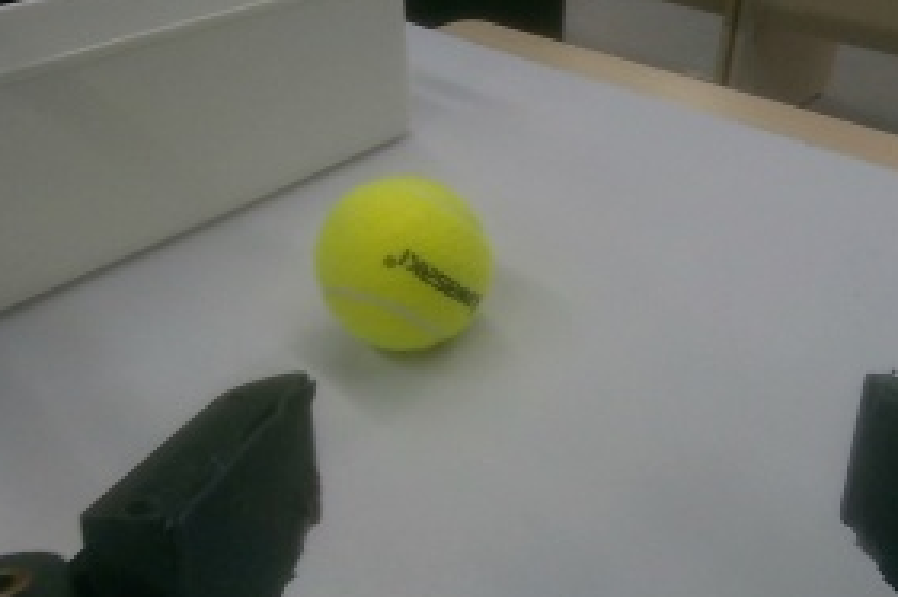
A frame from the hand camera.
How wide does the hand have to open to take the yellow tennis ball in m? Roughly 0.063 meters
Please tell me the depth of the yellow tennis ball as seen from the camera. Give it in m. Roughly 0.242 meters
